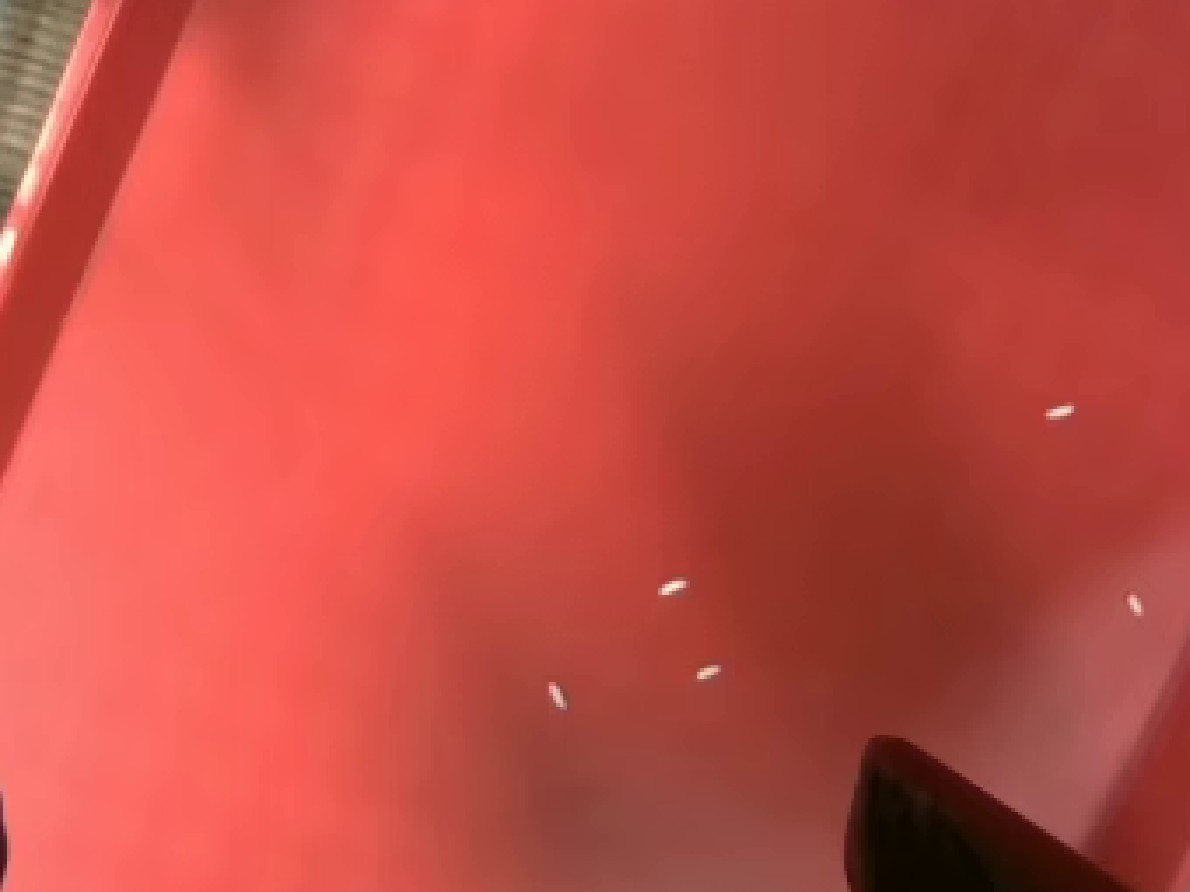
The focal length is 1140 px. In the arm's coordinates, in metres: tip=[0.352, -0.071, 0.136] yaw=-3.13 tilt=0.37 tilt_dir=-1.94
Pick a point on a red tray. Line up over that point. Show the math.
Red tray: at (708, 127)
Spot straight below the gripper: (333, 475)
Gap right in the image: about 0.078 m
Gap up in the image: about 0.073 m
Image right, in the arm's axes = (cos(yaw), sin(yaw)) = (cos(-3.13), sin(-3.13)) = (-1.000, -0.012)
Image up, in the arm's axes = (-sin(yaw), cos(yaw)) = (0.012, -1.000)
Move = gap right * image right + gap up * image up = 0.078 * (-1.000, -0.012) + 0.073 * (0.012, -1.000) = (-0.077, -0.074) m
Goal = tip + move = (0.352, -0.071) + (-0.077, -0.074) = (0.275, -0.145) m
Length of the move = sqrt((-0.077)^2 + (-0.074)^2) = 0.107 m
Lined up before moving (within 0.02 m)? 0.107 >= 0.02, so no
